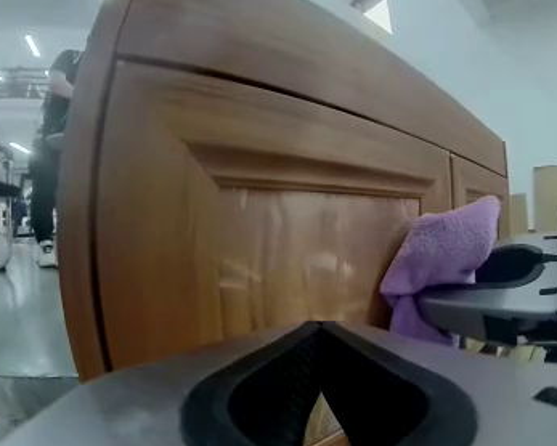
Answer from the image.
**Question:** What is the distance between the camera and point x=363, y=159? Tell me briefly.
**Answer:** Measured from the camera, point x=363, y=159 is 14.7 cm away.

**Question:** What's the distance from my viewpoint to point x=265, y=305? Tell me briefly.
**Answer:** The depth at point x=265, y=305 is 12.6 cm.

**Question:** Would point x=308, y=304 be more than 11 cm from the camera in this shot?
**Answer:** Yep

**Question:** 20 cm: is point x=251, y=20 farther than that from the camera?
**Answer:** Nope

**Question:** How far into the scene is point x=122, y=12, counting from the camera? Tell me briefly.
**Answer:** The camera's distance to point x=122, y=12 comes out to 7.8 cm.

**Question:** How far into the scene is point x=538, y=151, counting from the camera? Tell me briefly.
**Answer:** Point x=538, y=151 lies at roughly 130.2 cm from the camera.

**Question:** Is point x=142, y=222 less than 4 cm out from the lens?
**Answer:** Nope

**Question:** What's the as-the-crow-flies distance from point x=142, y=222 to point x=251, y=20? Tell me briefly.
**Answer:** The estimated distance from point x=251, y=20 to point x=142, y=222 is 11.5 cm.

